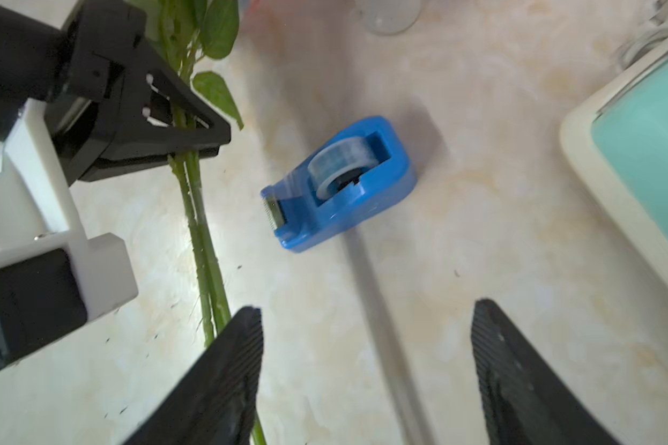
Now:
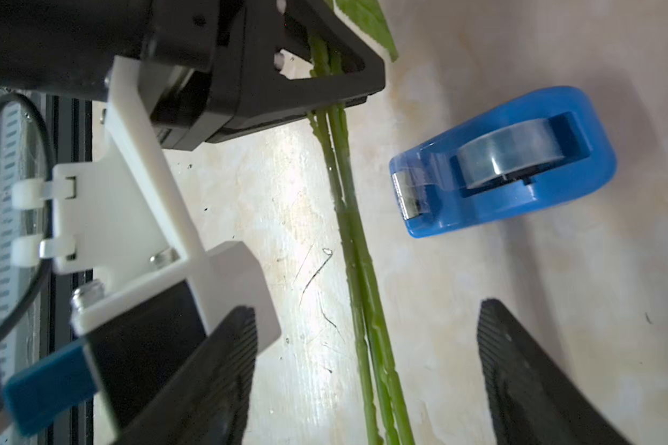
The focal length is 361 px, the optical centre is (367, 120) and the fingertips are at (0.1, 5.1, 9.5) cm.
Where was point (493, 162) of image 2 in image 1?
[328, 169]
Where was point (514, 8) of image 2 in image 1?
[351, 73]
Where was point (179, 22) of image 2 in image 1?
[84, 73]
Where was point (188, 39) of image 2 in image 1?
[88, 83]
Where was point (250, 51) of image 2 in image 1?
[125, 103]
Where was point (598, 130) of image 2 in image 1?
[396, 141]
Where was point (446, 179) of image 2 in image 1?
[304, 194]
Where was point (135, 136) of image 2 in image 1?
[38, 147]
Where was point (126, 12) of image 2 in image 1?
[41, 73]
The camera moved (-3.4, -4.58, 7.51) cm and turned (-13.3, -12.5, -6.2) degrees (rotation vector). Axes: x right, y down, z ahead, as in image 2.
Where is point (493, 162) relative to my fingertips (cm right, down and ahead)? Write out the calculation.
Match in image 1: (328, 169)
Lens distortion: small
Without the rotation = (328, 169) rotated by (13.3, 12.5, 6.2) degrees = (407, 84)
Shift in x = 407 - 493 = -86 px
Pixels from centre = 407 - 367 = 40 px
Depth = (focal length * move right - pixels from centre * move ahead) / shift = (361 * (-3.4) - 40 * 7.51) / (-86) = (-1227.4 - 300.4) / (-86) = -1527.8 / (-86) = 17.8 cm
Right of the camera ~ 6.2 cm
Down from the camera ~ 1.9 cm
Offset = (right, down, depth) - fingertips = (6.2, 1.9, 17.8) - (0.1, 5.1, 9.5) = (6.1, -3.2, 8.3) cm
Between the fingers? no
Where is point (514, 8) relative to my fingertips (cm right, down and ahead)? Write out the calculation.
Match in image 1: (351, 73)
Lens distortion: small
Without the rotation = (351, 73) rotated by (13.3, 12.5, 6.2) degrees = (443, -15)
Shift in x = 443 - 514 = -71 px
Pixels from centre = 443 - 367 = 76 px
Depth = (focal length * move right - pixels from centre * move ahead) / shift = (361 * (-3.4) - 76 * 7.51) / (-71) = (-1227.4 - 570.76) / (-71) = -1798.16 / (-71) = 25.3 cm
Right of the camera ~ 10.4 cm
Down from the camera ~ -7.4 cm
Offset = (right, down, depth) - fingertips = (10.4, -7.4, 25.3) - (0.1, 5.1, 9.5) = (10.3, -12.5, 15.8) cm
Between the fingers? no
